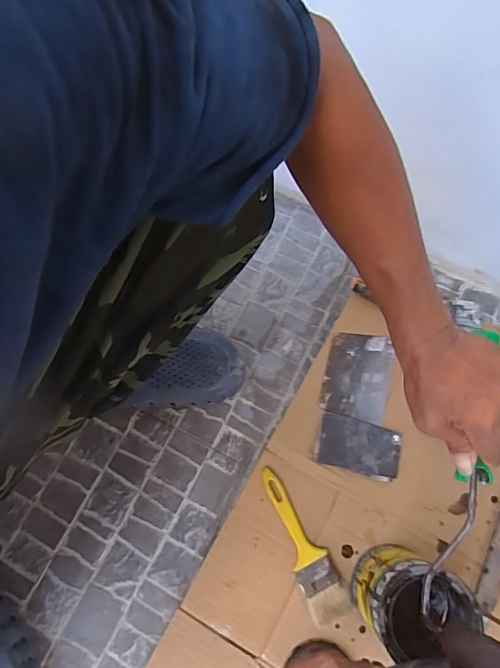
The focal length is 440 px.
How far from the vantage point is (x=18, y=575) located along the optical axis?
0.592 metres

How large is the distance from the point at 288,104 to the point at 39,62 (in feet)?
0.464

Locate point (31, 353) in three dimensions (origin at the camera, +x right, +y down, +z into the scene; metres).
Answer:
(-0.127, 0.011, 0.256)

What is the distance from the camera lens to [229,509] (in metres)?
0.612

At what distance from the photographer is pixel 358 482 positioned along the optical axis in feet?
2.032

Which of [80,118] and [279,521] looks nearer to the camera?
[80,118]

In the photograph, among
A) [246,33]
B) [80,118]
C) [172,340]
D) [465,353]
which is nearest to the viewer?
[80,118]

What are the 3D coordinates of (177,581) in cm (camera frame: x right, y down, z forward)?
(-9.7, 33.1, 58.8)

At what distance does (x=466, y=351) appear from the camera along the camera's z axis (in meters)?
0.378

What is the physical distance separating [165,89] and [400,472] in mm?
591

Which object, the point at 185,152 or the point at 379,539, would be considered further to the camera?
the point at 379,539

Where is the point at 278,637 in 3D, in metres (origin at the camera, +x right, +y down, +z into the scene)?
(0.036, 0.381, 0.553)

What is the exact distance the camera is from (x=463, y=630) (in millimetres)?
353

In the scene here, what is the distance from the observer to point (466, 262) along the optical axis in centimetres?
69.9

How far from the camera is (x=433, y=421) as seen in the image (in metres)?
0.374

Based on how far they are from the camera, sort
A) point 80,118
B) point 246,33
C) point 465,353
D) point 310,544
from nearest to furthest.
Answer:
point 80,118, point 246,33, point 465,353, point 310,544

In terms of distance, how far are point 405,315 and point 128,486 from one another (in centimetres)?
45.7

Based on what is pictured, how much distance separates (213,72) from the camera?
0.652ft

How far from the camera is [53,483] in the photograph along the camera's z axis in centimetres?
62.5

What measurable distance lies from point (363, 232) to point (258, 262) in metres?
0.399

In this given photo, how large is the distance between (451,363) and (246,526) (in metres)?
0.377

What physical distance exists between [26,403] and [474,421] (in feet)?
1.085

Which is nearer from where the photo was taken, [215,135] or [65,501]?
[215,135]
